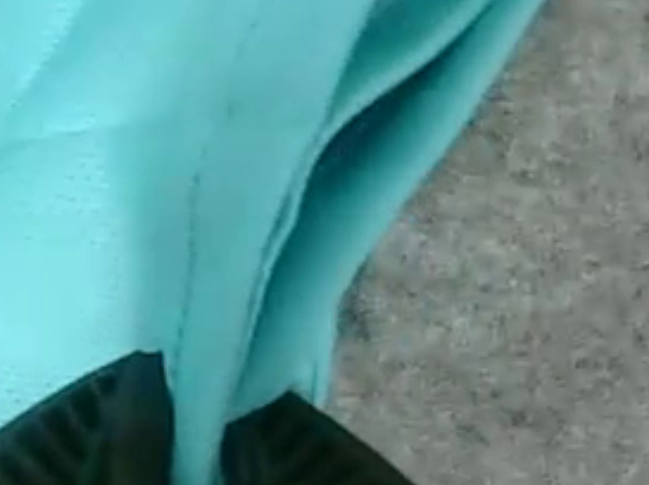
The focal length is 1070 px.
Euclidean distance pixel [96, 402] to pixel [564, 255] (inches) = 4
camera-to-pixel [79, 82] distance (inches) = 7
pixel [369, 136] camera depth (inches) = 7
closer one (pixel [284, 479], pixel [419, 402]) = pixel [284, 479]
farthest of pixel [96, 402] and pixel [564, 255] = pixel [564, 255]
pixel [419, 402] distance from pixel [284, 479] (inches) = 4
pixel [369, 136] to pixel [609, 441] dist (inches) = 3
